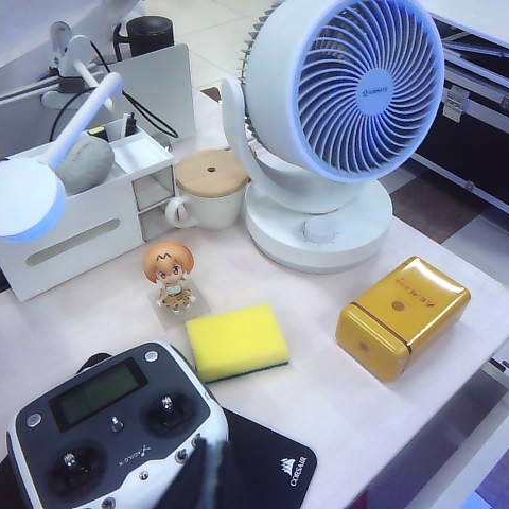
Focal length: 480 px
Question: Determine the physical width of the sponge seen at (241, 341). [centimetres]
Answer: 10

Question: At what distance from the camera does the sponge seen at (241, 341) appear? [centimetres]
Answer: 53

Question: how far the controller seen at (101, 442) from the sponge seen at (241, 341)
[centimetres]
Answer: 17

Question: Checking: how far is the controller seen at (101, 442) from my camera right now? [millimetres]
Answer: 422

